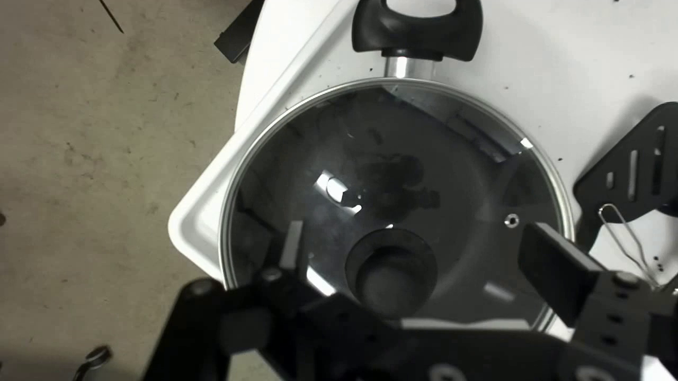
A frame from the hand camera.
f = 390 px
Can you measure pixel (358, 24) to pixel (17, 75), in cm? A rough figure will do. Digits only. 139
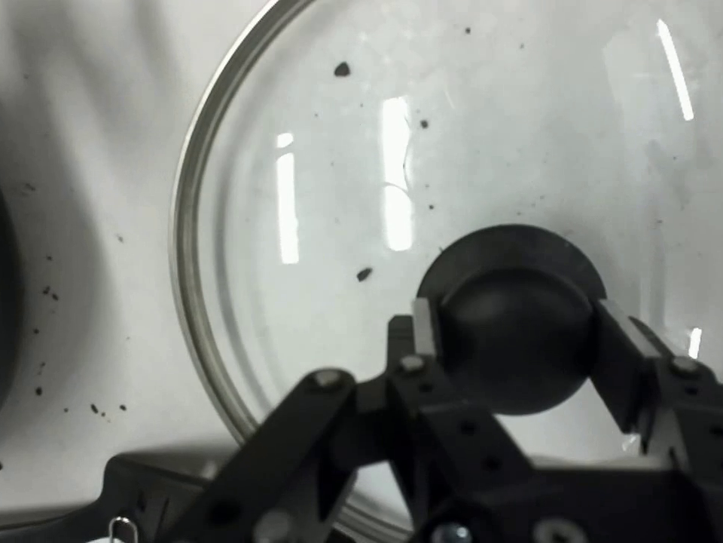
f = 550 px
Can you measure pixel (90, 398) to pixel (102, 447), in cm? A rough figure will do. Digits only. 3
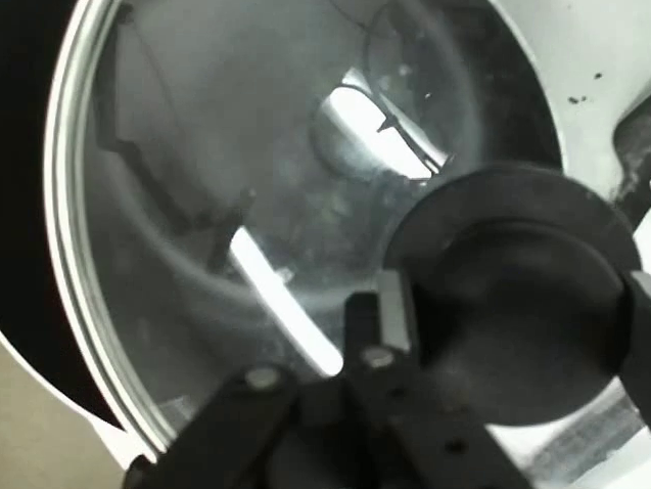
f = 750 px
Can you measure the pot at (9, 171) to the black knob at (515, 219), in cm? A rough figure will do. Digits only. 28
